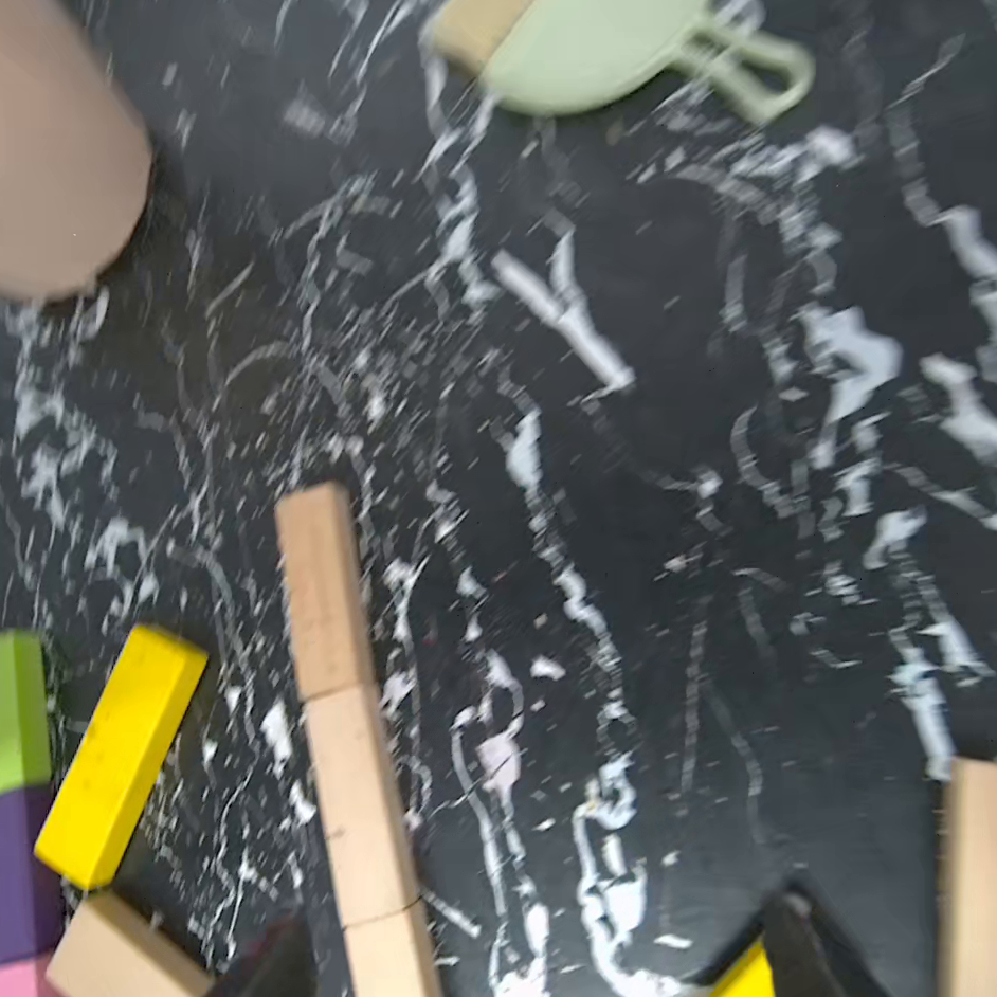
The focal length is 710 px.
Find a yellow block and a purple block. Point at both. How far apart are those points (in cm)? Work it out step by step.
Yellow block: at (103, 797), depth ~ 28.0 cm
Purple block: at (18, 893), depth ~ 28.0 cm
Difference across the image ~ 4.9 cm
Depth difference = 28.0 - 28.0 = 0.0 cm
Straight-line distance = sqrt(difference across the image**2 + depth difference**2) = sqrt(4.9**2 + 0.0**2) = 4.9 cm
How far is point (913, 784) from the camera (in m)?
0.23
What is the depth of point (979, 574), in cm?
23.7
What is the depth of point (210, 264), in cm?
33.8
